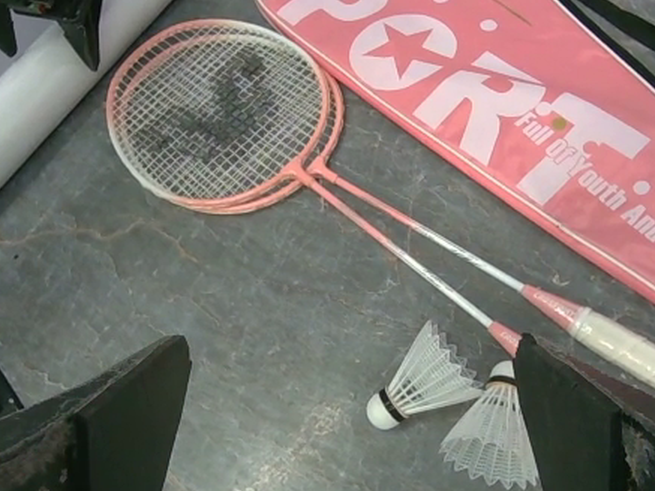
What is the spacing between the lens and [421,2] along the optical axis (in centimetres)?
58.8

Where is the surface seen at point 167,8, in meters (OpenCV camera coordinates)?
(-0.179, -0.266, 0.676)

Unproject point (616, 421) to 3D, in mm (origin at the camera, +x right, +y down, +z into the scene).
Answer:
(46, 28, 90)

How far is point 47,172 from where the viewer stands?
60.1 centimetres

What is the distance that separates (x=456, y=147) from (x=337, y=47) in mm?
163

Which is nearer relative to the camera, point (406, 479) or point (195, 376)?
point (406, 479)

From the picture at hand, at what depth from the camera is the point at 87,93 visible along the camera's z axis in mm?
640

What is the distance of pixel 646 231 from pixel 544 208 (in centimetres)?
7.6

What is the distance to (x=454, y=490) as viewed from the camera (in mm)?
388

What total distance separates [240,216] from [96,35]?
233 millimetres

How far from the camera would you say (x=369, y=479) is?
1.321 ft

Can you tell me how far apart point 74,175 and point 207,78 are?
163mm

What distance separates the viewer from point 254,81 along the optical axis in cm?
58.0

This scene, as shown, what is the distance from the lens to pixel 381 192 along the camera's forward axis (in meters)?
0.51

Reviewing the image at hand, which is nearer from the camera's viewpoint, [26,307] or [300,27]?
[26,307]

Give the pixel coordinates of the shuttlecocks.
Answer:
(420, 377)

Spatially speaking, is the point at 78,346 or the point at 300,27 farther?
the point at 300,27

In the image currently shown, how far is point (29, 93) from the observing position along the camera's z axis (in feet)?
1.90
